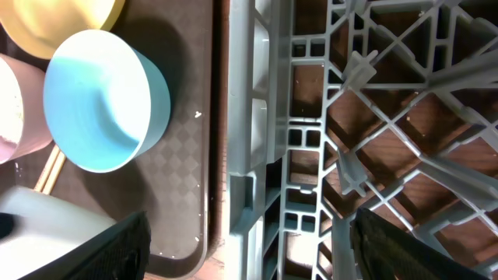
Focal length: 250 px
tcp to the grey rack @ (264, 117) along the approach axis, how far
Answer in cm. ~7.1 cm
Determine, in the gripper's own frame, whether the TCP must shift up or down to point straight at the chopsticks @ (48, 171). Down
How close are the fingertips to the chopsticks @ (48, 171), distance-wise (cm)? ~32.0 cm
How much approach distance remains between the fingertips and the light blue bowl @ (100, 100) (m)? ~0.185 m
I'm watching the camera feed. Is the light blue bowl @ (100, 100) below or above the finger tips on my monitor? Above
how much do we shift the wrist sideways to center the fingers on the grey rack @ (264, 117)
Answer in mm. Right: 10 mm
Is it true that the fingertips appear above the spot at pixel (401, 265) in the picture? Yes
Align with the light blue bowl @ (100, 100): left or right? Left
